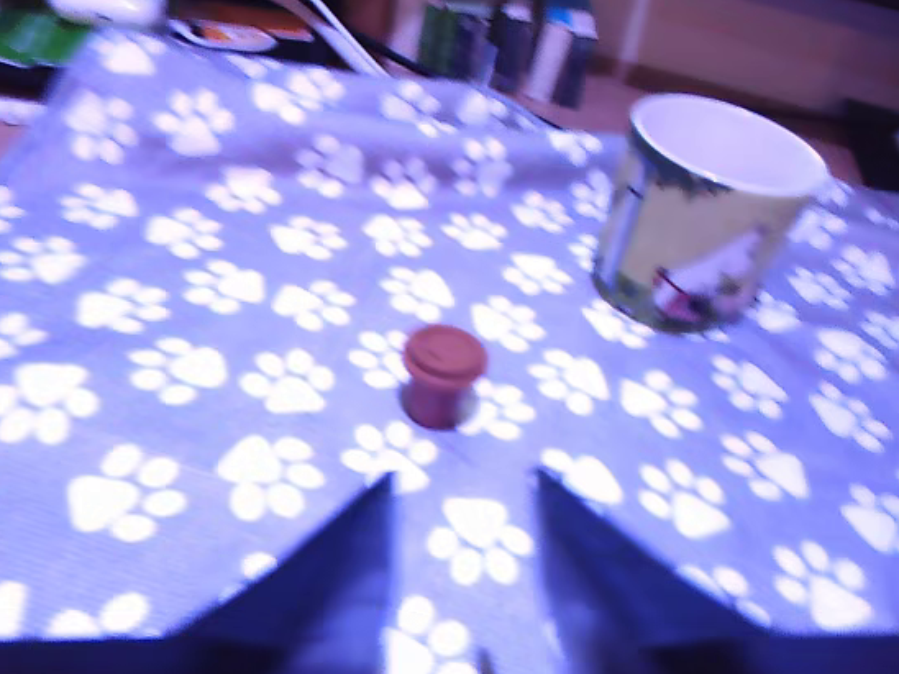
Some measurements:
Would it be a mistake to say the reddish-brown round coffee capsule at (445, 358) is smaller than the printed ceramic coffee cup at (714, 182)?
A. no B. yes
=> A.
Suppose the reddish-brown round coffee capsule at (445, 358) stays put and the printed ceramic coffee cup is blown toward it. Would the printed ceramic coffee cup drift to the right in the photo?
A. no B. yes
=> A.
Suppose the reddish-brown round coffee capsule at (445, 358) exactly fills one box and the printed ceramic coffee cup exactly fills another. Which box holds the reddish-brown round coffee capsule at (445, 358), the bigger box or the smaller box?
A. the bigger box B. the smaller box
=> B.
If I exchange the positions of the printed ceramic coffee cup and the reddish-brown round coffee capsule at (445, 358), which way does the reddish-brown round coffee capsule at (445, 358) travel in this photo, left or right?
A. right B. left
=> A.
